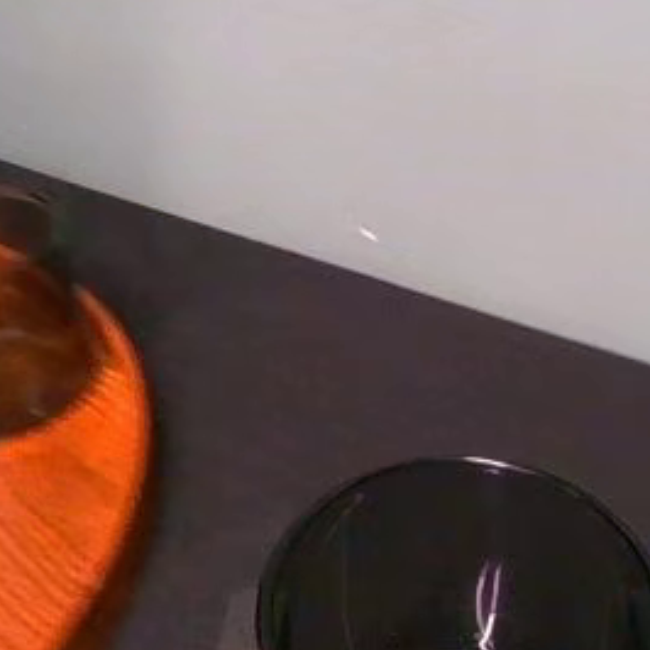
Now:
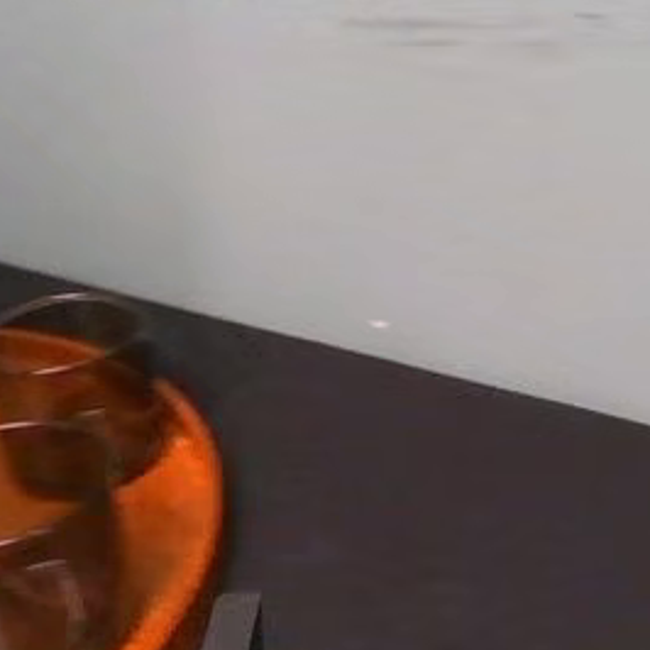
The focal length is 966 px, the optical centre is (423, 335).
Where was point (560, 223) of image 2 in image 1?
[592, 119]
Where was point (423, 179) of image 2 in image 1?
[423, 56]
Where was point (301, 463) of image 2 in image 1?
[256, 406]
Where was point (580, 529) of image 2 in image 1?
hidden
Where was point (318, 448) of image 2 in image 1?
[279, 388]
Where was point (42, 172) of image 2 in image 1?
out of view
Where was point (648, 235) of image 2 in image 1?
out of view
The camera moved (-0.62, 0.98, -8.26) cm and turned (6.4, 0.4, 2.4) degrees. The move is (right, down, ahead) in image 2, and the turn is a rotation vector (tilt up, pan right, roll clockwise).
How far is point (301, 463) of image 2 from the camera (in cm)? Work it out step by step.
In image 1: (256, 406)
Lens distortion: small
Corrected for the turn = (256, 406) rotated by (-6.4, -0.4, -2.4) degrees = (252, 523)
Shift in y = 523 − 463 = 60 px
Pixels from centre = 523 − 335 = 188 px
Depth = (focal length × move down − pixels from centre × move ahead) / shift = (966 × 0.98 − 188 × (-8.26)) / 60 = (946.68 − (-1552.88)) / 60 = 2499.56 / 60 = 41.7 cm
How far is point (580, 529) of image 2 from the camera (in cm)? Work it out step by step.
In image 1: hidden, so can't triangulate
Depth ≈ 36.4 cm
